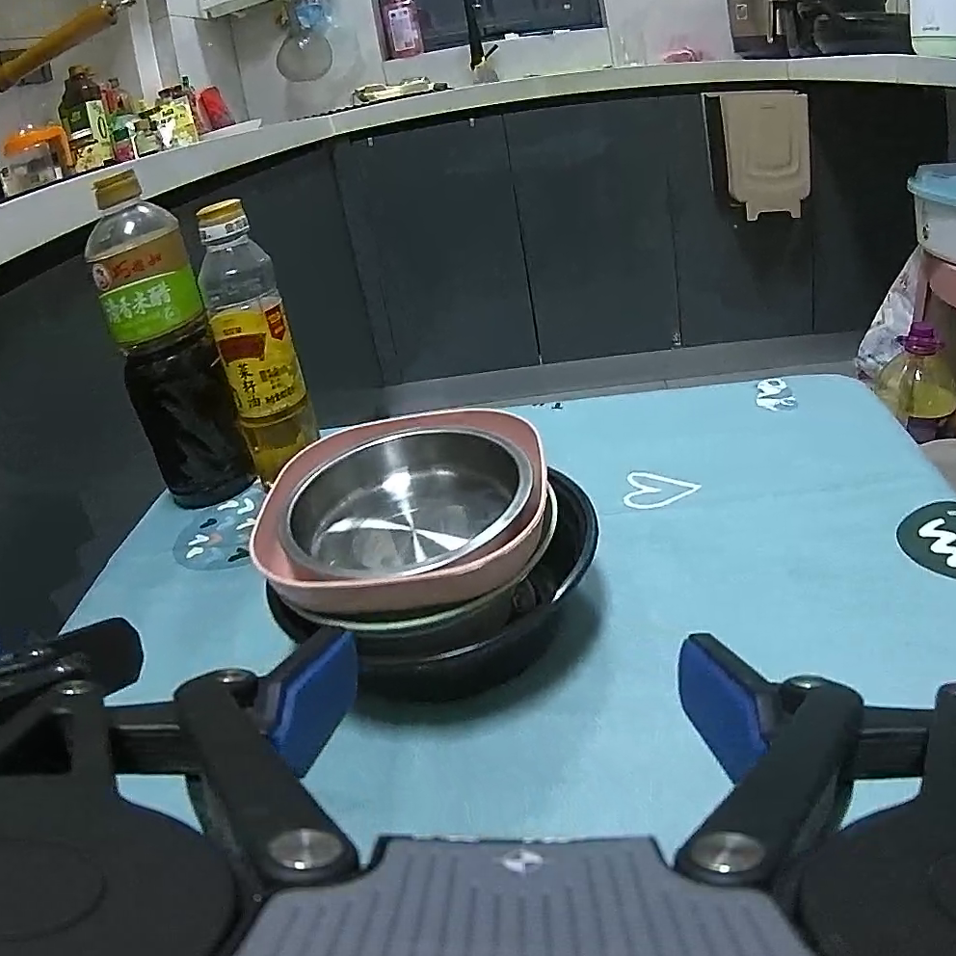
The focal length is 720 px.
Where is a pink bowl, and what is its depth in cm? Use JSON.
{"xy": [486, 571], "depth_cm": 29.0}
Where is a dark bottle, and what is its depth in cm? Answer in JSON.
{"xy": [174, 381], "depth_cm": 47.8}
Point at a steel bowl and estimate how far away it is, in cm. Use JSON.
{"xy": [411, 502], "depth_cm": 36.4}
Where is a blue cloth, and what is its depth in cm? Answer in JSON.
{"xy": [780, 559], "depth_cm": 37.6}
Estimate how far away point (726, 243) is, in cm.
153.8
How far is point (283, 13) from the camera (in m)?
1.690
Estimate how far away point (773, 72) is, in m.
1.300
